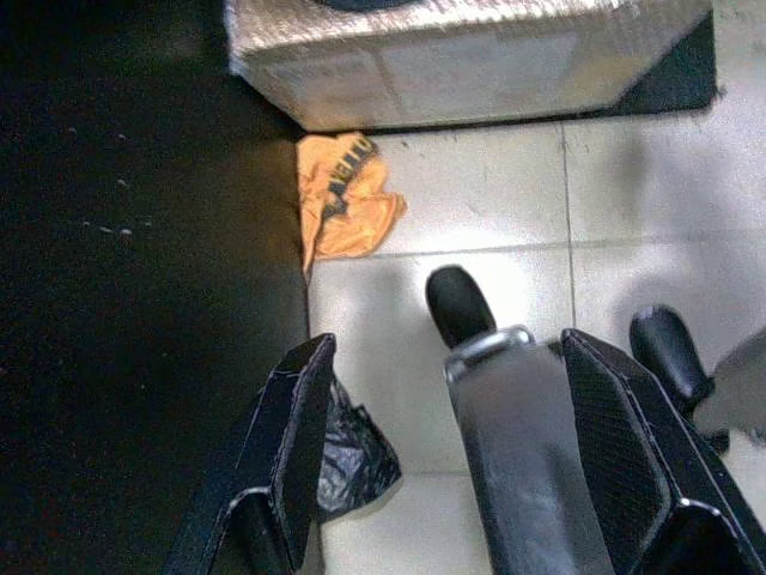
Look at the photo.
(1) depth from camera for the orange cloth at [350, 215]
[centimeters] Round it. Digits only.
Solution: 63
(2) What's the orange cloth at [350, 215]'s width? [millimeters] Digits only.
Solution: 130
